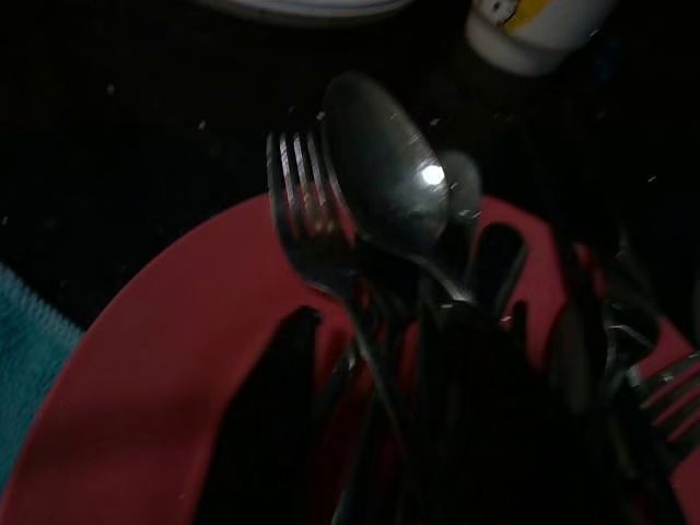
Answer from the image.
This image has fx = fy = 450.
Which of these two is further from the camera: the spot at (72, 165), the red plate at (164, 360)?
Answer:
the spot at (72, 165)
At which pixel can you see a fork, and how far away, in metres?
Answer:
(301, 213), 0.15 metres
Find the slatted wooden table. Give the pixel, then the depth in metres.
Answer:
slatted wooden table not visible
How far into the scene is the spoon at (383, 181), counting from the camera, in metres? No need to be exact.
Answer:
0.14 metres
